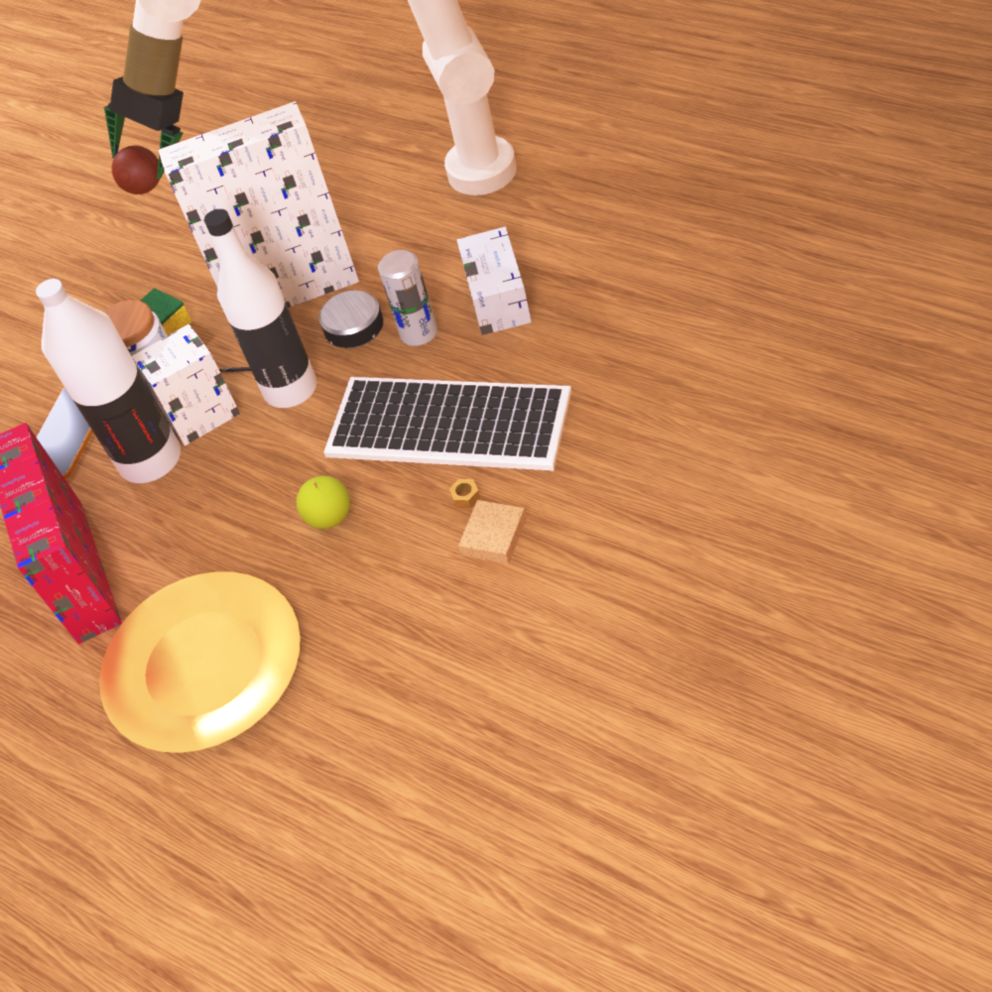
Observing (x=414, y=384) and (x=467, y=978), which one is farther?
(x=414, y=384)

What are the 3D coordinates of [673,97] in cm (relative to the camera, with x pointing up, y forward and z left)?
(61.2, 205.0, -27.2)

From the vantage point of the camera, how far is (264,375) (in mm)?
1741

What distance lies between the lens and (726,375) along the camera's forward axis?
1692mm

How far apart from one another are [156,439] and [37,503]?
8.51 inches

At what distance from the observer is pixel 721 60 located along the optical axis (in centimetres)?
208.6

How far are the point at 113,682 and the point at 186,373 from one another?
405mm

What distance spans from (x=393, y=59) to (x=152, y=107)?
610mm

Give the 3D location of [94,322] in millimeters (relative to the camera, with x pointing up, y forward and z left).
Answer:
(204, 1571, 472)

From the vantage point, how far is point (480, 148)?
194.3 cm

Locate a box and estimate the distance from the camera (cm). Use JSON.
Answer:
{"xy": [186, 384], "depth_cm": 171.3}

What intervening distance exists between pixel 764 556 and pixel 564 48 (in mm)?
1051

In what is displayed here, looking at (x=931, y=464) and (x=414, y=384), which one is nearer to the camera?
(x=931, y=464)

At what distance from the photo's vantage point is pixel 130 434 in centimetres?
167.8

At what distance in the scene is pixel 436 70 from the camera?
182.8 centimetres

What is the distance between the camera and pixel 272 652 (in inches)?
60.69

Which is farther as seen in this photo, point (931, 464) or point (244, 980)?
point (931, 464)

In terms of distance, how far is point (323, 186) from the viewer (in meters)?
1.777
